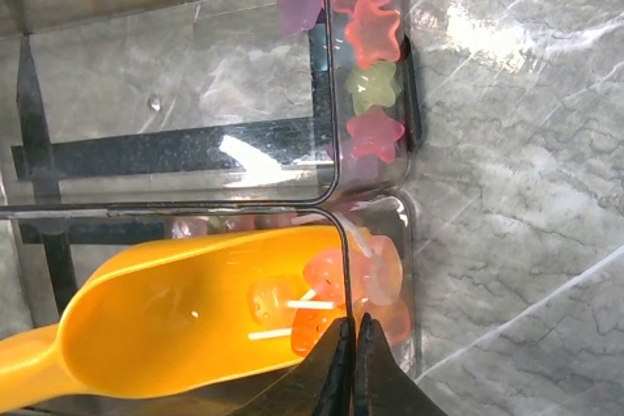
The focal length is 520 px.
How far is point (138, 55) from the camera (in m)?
0.217
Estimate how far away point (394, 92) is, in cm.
15.6
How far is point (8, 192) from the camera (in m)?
0.268
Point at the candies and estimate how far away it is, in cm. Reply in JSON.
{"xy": [370, 34], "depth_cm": 15.0}
